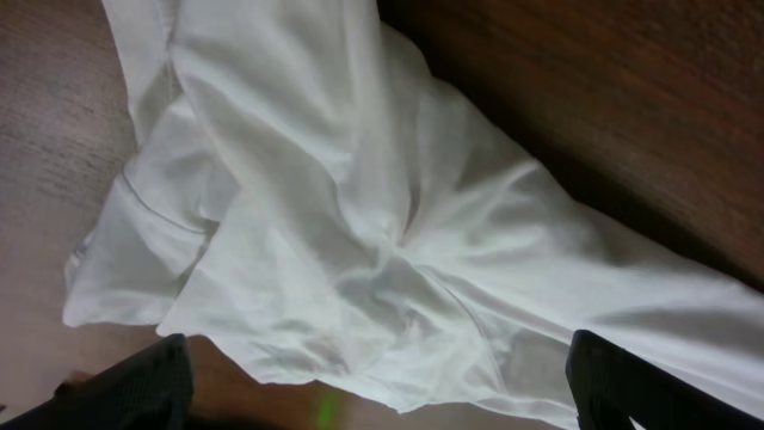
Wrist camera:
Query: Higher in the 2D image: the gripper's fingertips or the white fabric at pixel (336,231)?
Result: the white fabric at pixel (336,231)
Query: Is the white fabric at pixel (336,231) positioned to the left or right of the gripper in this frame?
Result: left
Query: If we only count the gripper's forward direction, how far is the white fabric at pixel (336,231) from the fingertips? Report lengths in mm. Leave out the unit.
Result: 71
